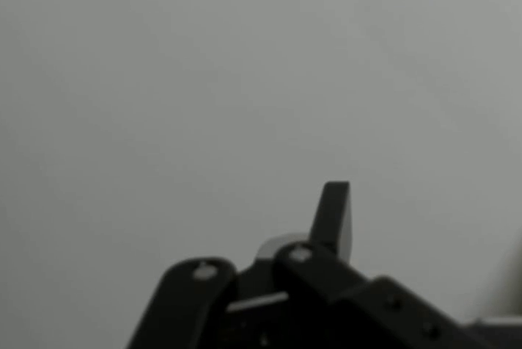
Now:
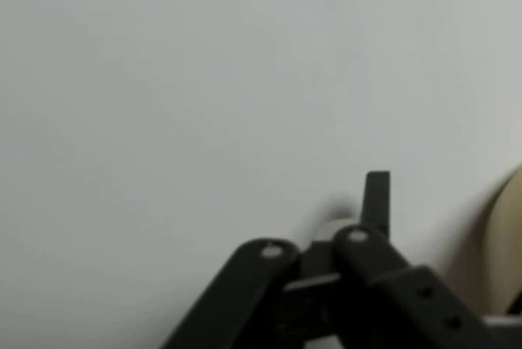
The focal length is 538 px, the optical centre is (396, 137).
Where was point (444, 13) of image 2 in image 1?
out of view
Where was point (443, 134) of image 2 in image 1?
out of view
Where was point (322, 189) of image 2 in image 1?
out of view
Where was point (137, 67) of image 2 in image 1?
out of view
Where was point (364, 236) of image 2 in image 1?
on the gripper
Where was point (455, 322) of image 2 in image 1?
on the gripper
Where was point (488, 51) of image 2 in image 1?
out of view
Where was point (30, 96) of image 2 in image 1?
out of view
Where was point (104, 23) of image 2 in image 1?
out of view
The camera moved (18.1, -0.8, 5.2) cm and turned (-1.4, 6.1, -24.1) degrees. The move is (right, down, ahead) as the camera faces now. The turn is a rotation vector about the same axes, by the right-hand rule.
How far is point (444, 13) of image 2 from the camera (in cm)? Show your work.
In image 1: out of view, so can't triangulate
Depth by eye ~ 17.6 cm
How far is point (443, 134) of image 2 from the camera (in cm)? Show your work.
In image 1: out of view, so can't triangulate
Depth by eye ~ 18.5 cm
